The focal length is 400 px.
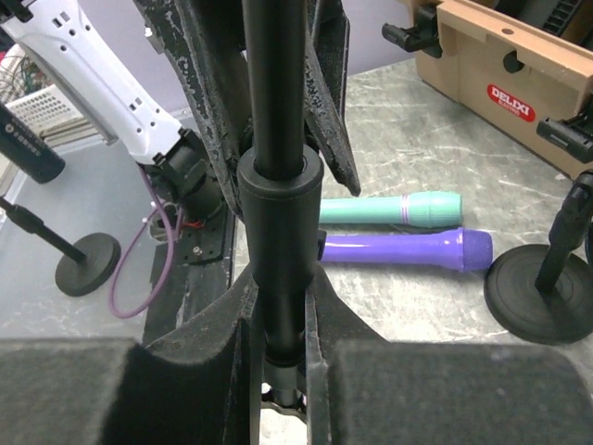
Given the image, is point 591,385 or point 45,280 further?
point 45,280

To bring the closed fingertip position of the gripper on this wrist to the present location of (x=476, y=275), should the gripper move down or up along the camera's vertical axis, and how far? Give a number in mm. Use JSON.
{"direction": "down", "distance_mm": 42}

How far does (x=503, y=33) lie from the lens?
1.347 feet

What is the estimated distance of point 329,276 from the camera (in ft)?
1.669

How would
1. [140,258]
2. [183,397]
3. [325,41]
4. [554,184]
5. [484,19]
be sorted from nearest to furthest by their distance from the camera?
1. [183,397]
2. [325,41]
3. [484,19]
4. [554,184]
5. [140,258]

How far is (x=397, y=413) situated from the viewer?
0.030m

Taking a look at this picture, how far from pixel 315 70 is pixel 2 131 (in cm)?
81.2

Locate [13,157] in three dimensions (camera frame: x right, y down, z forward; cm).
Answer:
(-54.1, -12.5, 76.8)

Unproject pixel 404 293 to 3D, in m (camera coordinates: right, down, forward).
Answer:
(0.125, 0.082, 0.465)

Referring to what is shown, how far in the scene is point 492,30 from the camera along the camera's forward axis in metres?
0.420

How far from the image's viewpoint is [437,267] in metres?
0.470

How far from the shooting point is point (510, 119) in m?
0.517

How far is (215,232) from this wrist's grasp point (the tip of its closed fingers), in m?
0.458

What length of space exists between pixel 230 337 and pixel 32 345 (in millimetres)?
45

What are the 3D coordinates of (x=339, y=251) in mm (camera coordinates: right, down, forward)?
(53, 36, 492)

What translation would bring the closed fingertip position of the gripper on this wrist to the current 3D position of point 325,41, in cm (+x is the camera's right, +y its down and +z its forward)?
(1.4, -8.6, 0.0)

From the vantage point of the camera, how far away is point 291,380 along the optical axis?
0.437ft

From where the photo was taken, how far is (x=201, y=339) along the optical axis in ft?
0.255

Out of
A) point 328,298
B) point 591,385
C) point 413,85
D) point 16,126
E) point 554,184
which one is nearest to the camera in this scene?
point 328,298

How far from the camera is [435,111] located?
618 mm

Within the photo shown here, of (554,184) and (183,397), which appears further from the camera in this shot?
(554,184)

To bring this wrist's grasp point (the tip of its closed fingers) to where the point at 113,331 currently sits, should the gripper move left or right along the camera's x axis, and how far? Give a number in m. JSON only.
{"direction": "left", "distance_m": 0.249}

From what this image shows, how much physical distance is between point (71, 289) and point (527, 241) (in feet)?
2.072

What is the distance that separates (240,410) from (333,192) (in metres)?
0.518

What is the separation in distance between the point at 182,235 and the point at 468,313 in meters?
0.408

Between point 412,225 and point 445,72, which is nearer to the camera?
point 412,225

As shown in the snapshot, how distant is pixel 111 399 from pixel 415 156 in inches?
23.07
